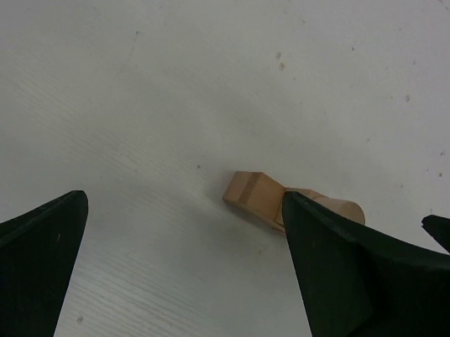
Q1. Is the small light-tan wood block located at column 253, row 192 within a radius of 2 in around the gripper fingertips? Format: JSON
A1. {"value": false}

